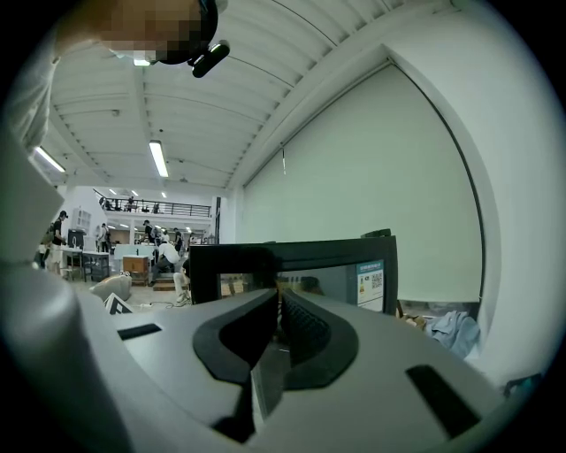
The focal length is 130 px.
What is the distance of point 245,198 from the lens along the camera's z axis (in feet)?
9.989

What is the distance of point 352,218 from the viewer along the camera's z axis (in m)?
1.015

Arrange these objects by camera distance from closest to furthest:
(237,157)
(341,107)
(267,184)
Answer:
(341,107) → (267,184) → (237,157)

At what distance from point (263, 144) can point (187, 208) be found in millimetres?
5333

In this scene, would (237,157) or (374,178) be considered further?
(237,157)

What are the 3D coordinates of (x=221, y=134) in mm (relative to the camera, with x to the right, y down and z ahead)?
(-1045, -1545, 1928)

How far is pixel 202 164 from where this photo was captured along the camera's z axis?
2626mm

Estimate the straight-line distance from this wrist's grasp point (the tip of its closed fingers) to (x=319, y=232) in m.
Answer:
1.245

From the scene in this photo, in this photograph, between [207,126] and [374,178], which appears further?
[207,126]

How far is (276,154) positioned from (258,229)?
1344 mm

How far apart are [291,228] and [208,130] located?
6.899ft

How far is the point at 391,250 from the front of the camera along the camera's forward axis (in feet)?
0.738

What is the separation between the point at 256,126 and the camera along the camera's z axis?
1.849 m

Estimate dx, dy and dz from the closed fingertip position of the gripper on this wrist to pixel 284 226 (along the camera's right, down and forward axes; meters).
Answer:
(0.034, -0.034, 1.676)

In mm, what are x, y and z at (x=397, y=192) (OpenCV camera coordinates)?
(781, -219, 727)

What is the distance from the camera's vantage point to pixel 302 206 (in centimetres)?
150.7

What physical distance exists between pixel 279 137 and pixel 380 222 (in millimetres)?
1751

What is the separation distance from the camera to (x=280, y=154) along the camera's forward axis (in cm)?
192.5

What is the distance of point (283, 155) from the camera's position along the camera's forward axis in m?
1.865

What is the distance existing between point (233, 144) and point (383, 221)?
261.4 cm

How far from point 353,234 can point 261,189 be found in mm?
1839

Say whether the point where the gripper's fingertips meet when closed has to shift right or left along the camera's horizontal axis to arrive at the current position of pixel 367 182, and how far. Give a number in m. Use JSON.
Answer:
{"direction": "right", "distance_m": 0.667}

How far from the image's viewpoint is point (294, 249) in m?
0.175

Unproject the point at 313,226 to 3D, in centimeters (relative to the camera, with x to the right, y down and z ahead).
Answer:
(32.4, 1.5, 136.6)

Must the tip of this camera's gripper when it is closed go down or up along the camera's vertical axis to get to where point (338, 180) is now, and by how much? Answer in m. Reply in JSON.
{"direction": "up", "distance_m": 0.451}

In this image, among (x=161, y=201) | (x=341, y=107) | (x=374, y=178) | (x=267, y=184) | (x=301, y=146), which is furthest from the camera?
(x=161, y=201)

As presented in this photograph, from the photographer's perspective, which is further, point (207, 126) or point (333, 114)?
point (207, 126)
